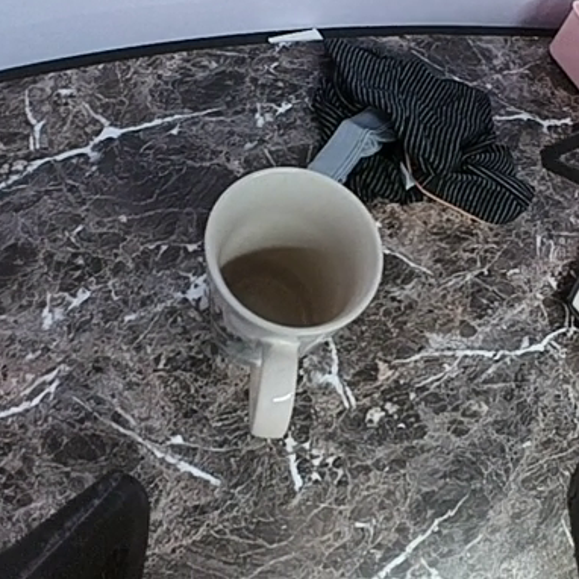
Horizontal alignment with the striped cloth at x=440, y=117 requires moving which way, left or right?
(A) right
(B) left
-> (A)
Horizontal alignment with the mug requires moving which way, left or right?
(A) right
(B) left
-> (B)
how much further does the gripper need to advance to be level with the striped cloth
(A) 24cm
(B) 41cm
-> (B)
